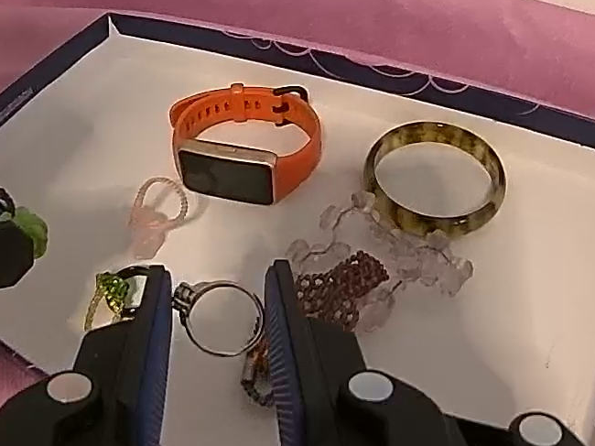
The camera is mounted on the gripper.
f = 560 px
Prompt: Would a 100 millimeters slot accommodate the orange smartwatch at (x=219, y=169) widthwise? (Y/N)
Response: Y

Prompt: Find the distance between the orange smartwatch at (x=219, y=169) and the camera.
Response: It's 22.7 centimeters away.

